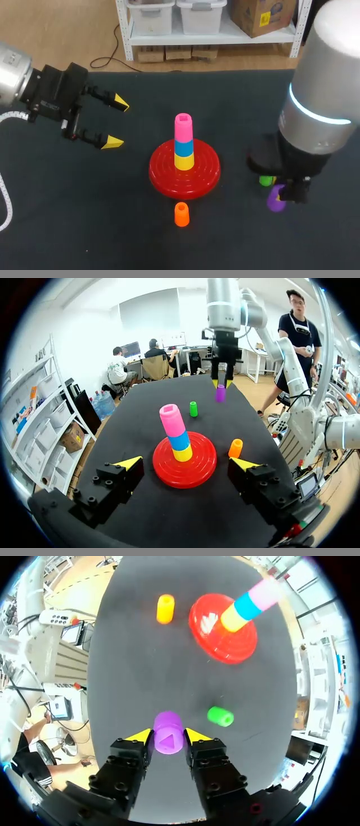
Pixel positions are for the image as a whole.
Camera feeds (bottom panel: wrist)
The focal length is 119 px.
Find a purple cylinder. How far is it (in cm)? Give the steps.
Location: (168, 732)
Opposite edges: (154, 733), (183, 731)
Apparent size = √((183 - 154)² + (733 - 731)²) = 29 px
True size ≈ 2.5 cm
Depth = focal length · true size / apparent size = 119 · 2.5 / 29 = 10.3 cm
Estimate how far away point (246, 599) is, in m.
0.12
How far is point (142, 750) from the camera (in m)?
0.07
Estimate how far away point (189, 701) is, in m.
0.22
